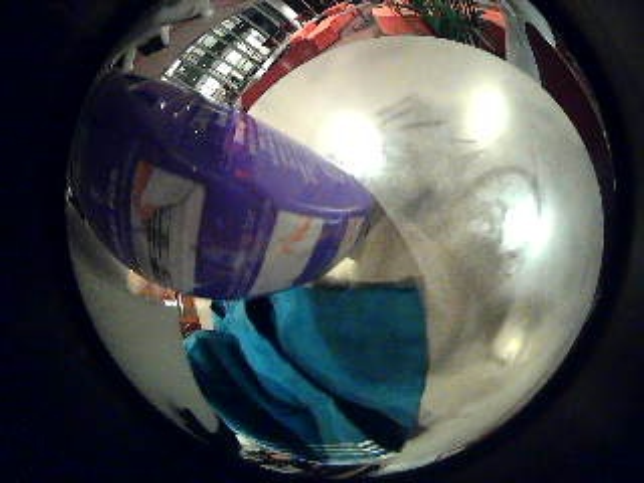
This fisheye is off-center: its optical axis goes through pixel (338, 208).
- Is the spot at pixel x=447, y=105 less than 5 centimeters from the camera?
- No
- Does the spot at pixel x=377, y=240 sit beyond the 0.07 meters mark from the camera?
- Yes
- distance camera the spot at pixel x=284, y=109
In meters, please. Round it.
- Depth: 0.21 meters.
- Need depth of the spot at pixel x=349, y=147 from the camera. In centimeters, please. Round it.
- The depth is 12 centimeters.
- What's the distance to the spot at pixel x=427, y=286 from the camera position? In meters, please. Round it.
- About 0.06 meters from the camera.
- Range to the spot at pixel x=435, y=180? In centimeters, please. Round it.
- I'd say 8 centimeters.
